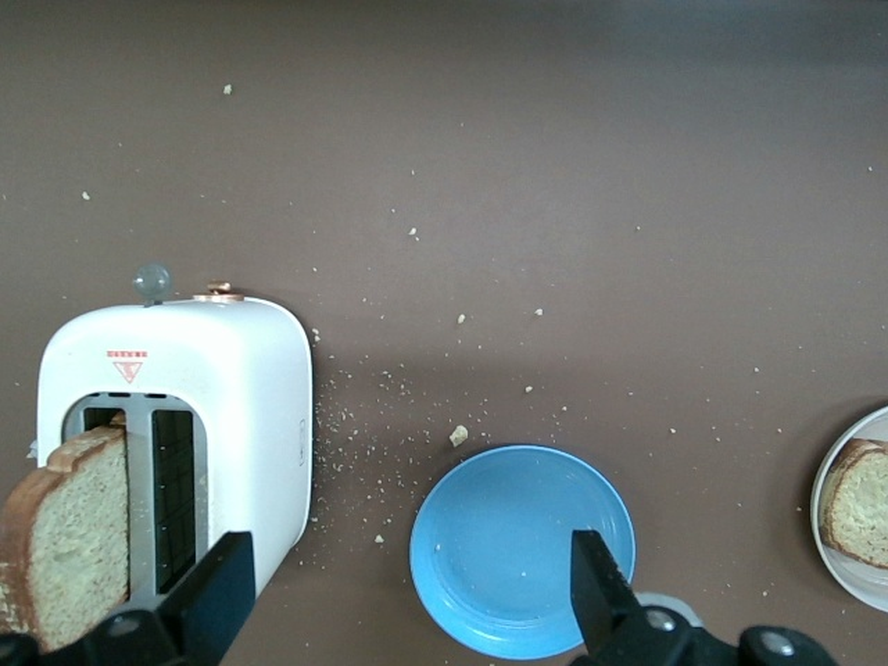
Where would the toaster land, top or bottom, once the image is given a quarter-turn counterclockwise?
Bottom.
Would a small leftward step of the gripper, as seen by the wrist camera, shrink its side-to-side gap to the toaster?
Yes.
